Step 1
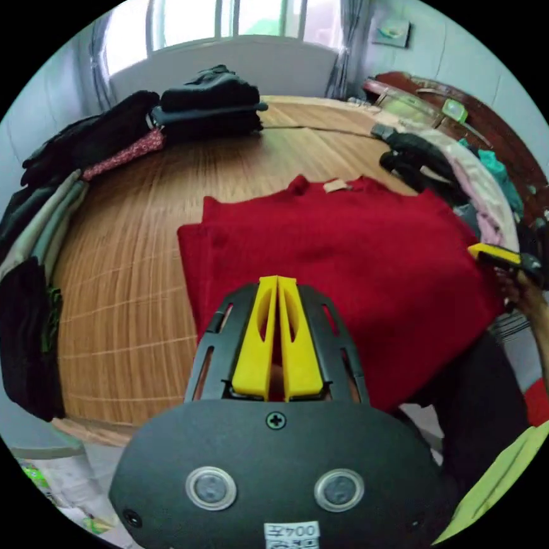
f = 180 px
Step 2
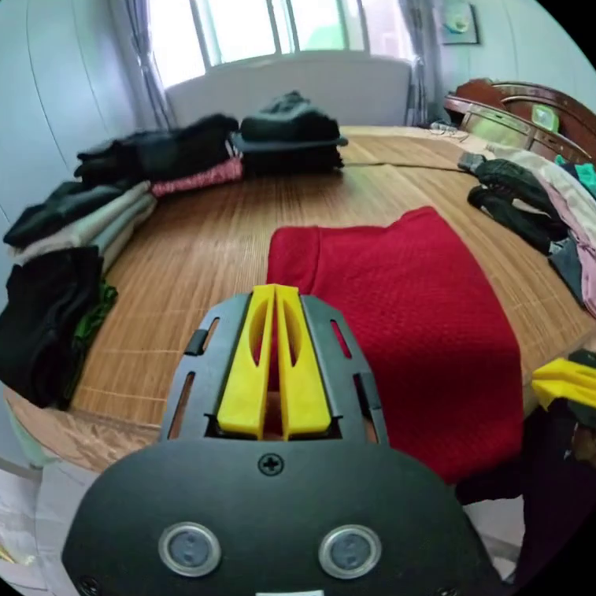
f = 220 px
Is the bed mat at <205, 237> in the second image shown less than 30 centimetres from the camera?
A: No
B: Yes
A
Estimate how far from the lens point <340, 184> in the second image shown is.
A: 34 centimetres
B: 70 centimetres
B
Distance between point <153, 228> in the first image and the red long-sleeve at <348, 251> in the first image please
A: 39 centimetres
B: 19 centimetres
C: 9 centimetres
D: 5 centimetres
A
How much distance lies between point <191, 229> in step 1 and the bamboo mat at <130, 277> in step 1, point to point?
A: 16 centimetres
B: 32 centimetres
A
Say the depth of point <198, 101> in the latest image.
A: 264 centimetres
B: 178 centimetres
B
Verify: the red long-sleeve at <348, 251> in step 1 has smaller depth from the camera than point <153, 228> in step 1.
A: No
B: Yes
B
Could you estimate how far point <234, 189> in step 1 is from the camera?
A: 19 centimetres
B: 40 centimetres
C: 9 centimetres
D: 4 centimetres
B
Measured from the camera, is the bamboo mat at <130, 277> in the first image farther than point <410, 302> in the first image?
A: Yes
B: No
A
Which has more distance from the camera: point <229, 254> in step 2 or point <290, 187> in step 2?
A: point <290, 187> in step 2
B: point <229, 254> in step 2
A
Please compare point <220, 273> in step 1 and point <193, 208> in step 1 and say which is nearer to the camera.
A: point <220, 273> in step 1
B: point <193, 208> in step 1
A
